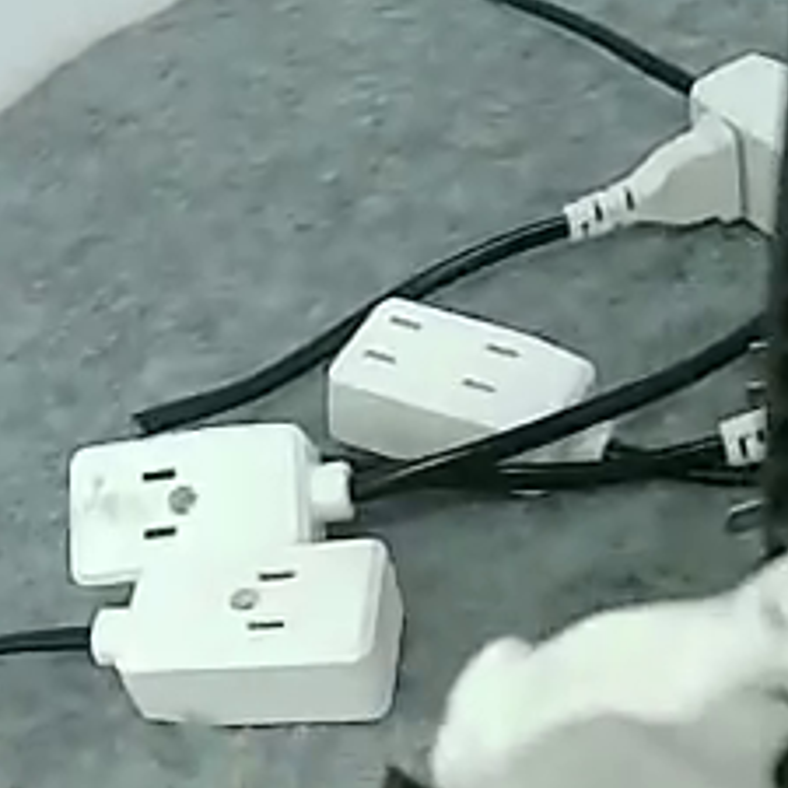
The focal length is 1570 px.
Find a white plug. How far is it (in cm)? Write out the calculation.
Location: (236, 635)
Endpoints: (92, 646), (400, 627)
Apparent span = √((400 − 92)² + (646 − 627)²) = 309 px
Actual span ≈ 5.7 cm
Depth = focal length × actual span / apparent span = 1570 × 5.7 / 309 = 29.0 cm
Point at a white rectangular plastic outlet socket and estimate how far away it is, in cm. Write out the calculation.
Location: (429, 379)
Endpoints: (333, 361), (535, 416)
Apparent span = √((535 − 333)² + (416 − 361)²) = 209 px
Actual span ≈ 4.3 cm
Depth = focal length × actual span / apparent span = 1570 × 4.3 / 209 = 32.3 cm
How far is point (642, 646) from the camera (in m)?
0.108
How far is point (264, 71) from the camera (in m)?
0.469
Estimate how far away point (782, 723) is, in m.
0.101
